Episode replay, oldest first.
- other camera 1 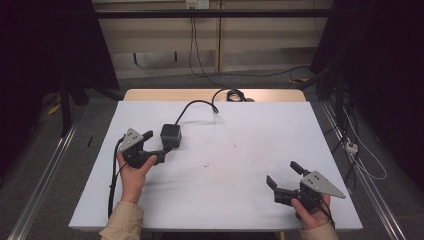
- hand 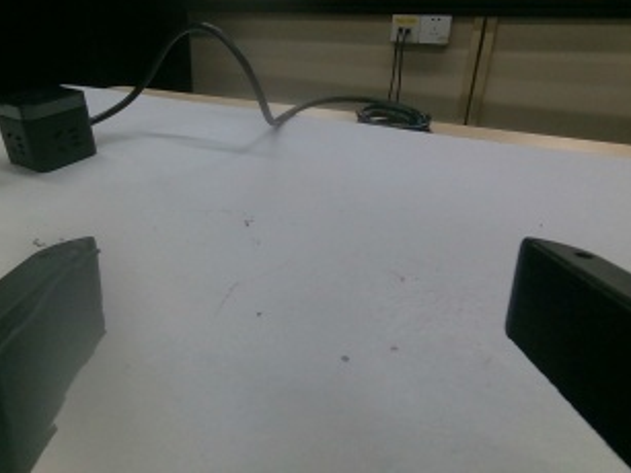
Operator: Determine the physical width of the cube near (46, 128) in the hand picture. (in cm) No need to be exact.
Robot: 7 centimeters
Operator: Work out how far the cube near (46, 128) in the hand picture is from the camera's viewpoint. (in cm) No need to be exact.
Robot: 36 centimeters
